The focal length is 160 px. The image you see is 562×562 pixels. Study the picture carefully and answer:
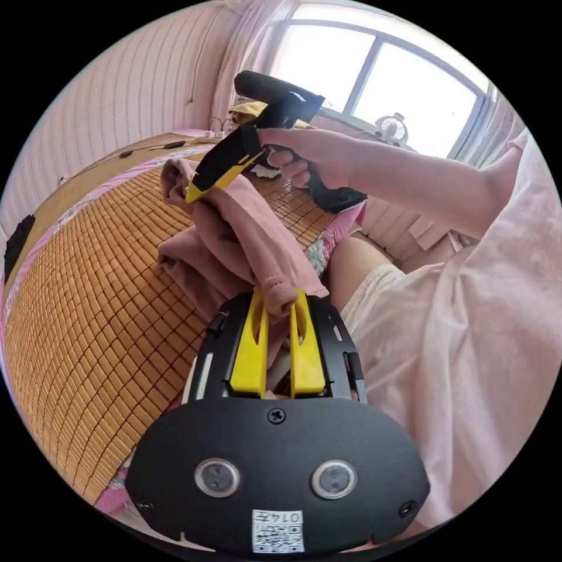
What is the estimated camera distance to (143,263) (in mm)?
322

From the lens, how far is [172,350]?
0.813 ft

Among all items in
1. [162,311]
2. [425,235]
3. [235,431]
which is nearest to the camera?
[235,431]

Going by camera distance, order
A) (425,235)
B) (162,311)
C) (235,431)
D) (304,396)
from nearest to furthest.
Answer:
(235,431)
(304,396)
(162,311)
(425,235)

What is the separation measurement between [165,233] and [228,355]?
0.486m

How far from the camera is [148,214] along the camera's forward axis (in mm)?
414

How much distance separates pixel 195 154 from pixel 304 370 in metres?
1.231

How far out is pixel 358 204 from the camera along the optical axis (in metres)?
0.734

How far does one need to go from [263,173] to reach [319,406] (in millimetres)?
836

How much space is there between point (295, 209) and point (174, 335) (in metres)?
0.570

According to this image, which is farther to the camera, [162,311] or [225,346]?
[162,311]

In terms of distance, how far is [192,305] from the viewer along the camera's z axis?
1.001 feet

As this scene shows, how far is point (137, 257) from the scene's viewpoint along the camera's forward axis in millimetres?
325

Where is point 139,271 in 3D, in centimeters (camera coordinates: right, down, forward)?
(-34.9, -3.7, 30.8)

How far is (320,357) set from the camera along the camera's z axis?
75mm

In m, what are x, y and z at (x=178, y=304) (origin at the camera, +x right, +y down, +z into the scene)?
(-0.215, 0.037, 0.298)

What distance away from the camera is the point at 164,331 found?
0.857ft

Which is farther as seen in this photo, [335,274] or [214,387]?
[335,274]

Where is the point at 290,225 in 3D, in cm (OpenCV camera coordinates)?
(2.2, -20.1, 52.5)

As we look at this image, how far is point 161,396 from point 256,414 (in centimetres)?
29.4

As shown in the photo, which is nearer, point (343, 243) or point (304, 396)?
point (304, 396)

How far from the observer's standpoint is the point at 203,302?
28.2 centimetres
